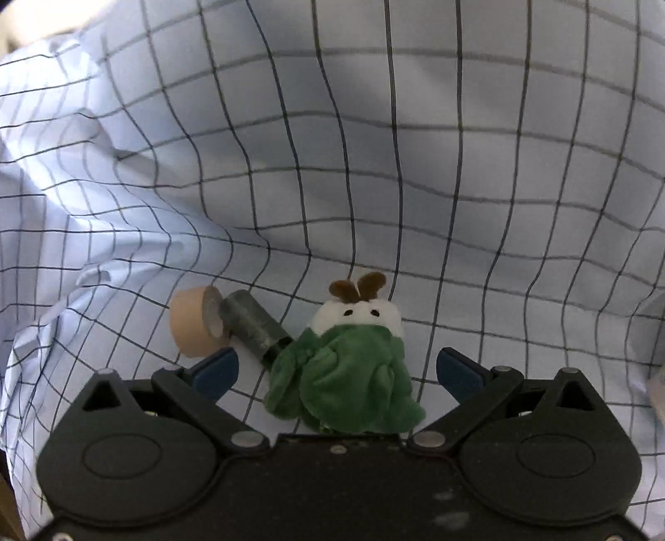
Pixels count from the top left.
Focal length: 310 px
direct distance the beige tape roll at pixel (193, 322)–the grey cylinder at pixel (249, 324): 0.04 m.
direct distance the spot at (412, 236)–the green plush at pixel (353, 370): 0.09 m.
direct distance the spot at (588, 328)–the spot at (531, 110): 0.16 m.
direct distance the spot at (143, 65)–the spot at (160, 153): 0.06 m.
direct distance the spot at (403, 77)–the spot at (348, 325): 0.12 m.
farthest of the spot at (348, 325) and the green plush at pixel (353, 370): The spot at (348, 325).
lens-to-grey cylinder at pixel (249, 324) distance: 0.18 m.
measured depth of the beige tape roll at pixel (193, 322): 0.16 m.
